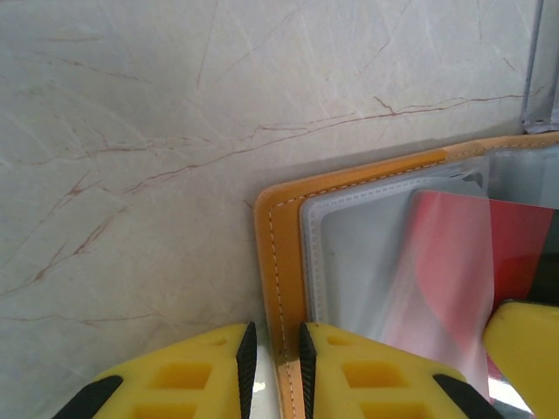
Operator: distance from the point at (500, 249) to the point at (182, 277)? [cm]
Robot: approximately 8.6 centimeters
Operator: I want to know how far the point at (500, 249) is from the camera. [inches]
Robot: approximately 3.8 inches
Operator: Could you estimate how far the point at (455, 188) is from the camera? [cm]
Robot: approximately 10.2 centimeters
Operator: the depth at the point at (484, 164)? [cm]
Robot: approximately 10.8 centimeters
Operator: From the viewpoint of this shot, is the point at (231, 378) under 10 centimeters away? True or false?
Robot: true
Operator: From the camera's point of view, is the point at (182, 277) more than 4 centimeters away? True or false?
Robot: true
